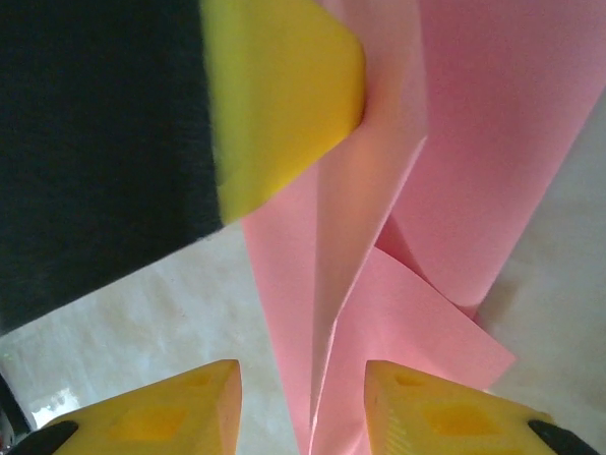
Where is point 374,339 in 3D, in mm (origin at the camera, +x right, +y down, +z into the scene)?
(20, 32, 114)

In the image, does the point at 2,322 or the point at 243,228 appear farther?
the point at 243,228

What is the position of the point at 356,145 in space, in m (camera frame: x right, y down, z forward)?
(0.014, -0.022, 0.107)

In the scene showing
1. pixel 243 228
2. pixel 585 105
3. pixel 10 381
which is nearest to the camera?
pixel 585 105

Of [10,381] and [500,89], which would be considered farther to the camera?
[10,381]

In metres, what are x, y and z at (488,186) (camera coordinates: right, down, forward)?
(0.042, -0.009, 0.090)

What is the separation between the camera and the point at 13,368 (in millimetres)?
357

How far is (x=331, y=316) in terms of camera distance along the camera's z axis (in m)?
0.120

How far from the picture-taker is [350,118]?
7.4 cm

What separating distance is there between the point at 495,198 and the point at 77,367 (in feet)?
0.900

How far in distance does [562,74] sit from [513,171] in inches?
0.80

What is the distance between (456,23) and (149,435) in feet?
0.346

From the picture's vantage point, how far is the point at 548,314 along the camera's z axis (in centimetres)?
8.5

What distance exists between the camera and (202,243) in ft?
0.520

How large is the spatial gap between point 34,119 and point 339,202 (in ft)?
0.269

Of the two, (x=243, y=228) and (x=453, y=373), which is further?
(x=243, y=228)

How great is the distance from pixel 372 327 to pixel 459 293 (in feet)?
0.090

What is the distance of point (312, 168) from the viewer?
0.120m

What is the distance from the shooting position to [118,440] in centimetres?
6.0

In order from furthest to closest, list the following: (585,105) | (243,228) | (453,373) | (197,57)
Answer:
1. (243,228)
2. (453,373)
3. (585,105)
4. (197,57)

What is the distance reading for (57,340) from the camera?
0.904ft

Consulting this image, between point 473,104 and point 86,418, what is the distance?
0.320 ft

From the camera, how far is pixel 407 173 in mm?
99
